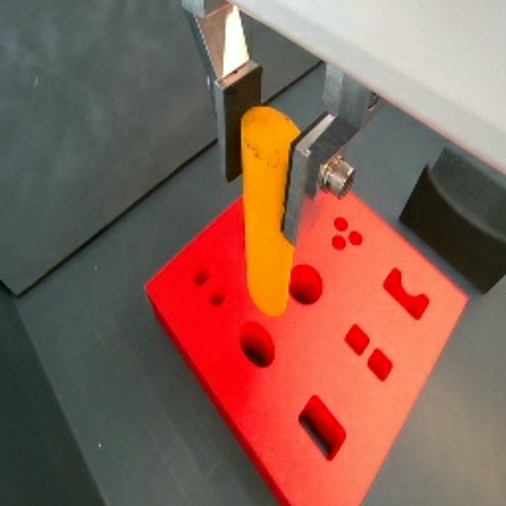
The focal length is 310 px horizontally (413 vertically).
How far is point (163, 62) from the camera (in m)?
0.41
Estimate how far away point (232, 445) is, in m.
0.29
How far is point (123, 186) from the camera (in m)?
0.39
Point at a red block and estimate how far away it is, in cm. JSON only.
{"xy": [319, 394], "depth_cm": 26.2}
